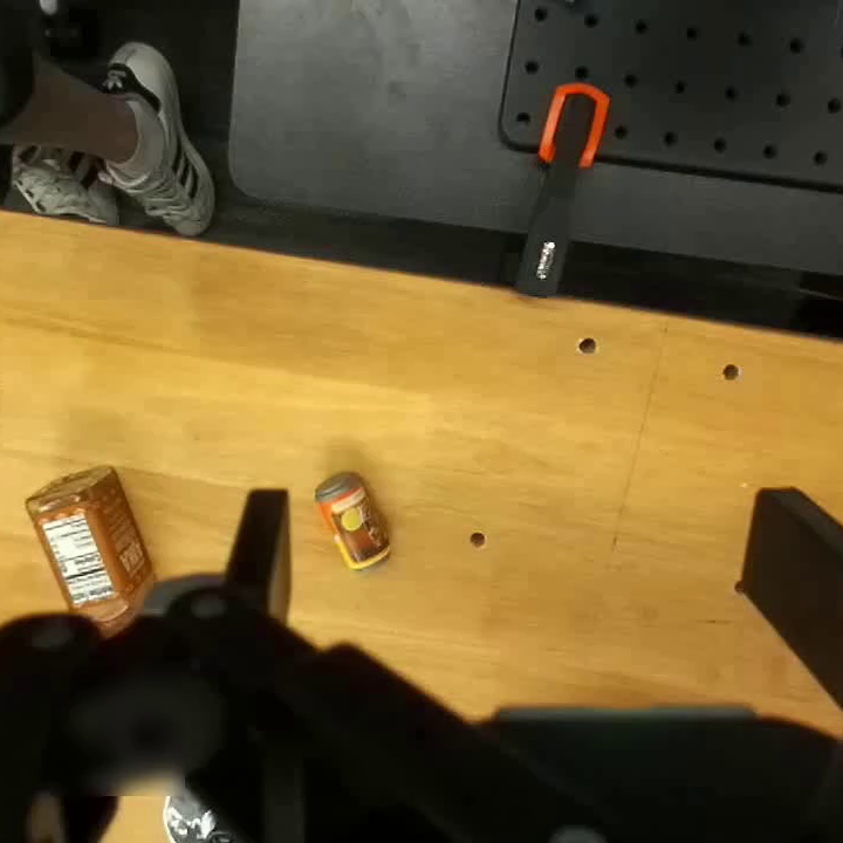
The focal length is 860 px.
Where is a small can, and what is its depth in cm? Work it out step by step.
Location: (350, 513)
Opposite edges: (333, 476), (375, 564)
Size in the image = sqrt((375 - 333)**2 + (564 - 476)**2) = 98 px
True size ~ 5.7 cm
Distance = focal length * true size / size in the image = 860 * 5.7 / 98 = 50.0 cm
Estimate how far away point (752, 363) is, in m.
0.478
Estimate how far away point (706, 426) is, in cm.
49.0
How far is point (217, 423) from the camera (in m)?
0.519
